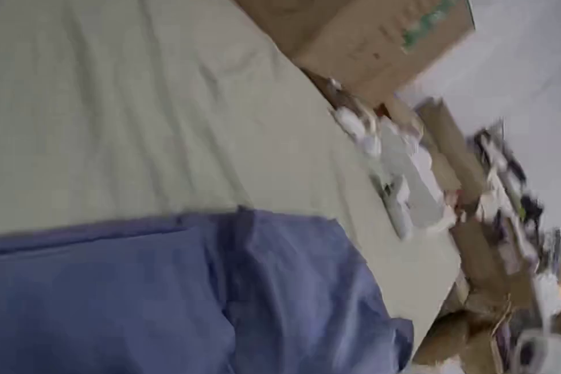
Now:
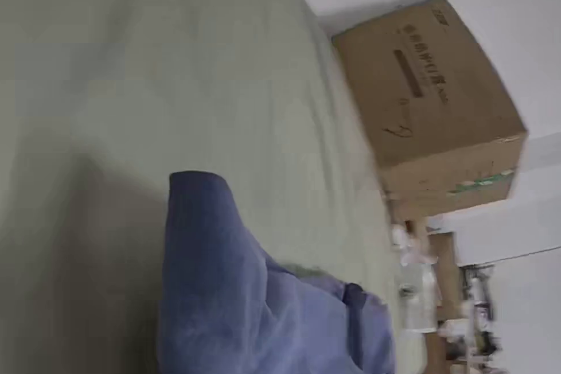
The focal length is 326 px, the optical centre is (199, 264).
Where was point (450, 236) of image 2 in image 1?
[440, 104]
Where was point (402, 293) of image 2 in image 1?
[386, 191]
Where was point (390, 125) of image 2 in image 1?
[285, 3]
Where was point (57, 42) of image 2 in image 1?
out of view
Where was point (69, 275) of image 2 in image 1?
out of view
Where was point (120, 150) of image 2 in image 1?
out of view
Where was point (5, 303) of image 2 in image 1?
out of view
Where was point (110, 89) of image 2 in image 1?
out of view
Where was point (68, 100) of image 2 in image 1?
out of view
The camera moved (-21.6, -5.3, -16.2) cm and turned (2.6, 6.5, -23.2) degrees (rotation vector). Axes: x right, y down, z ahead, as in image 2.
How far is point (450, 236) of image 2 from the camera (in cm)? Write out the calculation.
Same point in image 1: (440, 104)
Lens distortion: too large to triangulate
Estimated depth ≈ 152.7 cm
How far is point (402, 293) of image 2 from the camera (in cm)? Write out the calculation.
Same point in image 1: (386, 191)
Lens distortion: too large to triangulate
Estimated depth ≈ 74.4 cm
